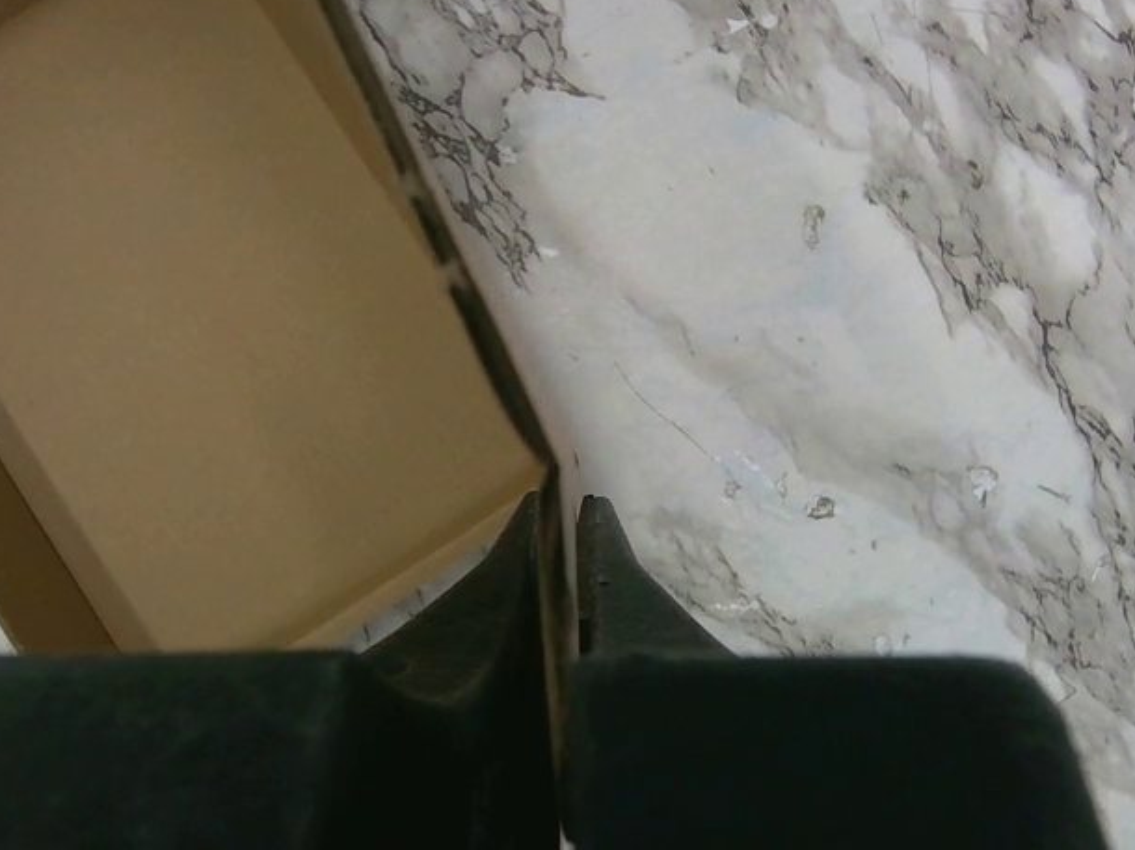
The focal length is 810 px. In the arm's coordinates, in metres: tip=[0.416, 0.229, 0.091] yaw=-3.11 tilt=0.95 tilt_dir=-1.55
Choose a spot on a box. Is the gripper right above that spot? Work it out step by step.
Box: pixel (153, 339)
Where the gripper would land: (583, 499)
Gap right in the image ≈ -0.118 m
Gap up in the image ≈ 0.044 m
Image right, in the arm's axes = (cos(yaw), sin(yaw)) = (cos(-3.11), sin(-3.11)) = (-1.000, -0.032)
Image up, in the arm's axes = (-sin(yaw), cos(yaw)) = (0.032, -1.000)
Move = gap right · image right + gap up · image up = -0.118 · (-1.000, -0.032) + 0.044 · (0.032, -1.000) = (0.119, -0.040) m
New position = tip + move = (0.416, 0.229) + (0.119, -0.040) = (0.535, 0.189) m
Length of the move = √(0.119² + (-0.040)²) = 0.126 m
Lined up (within 0.02 m)? 0.126 ≥ 0.02, so no
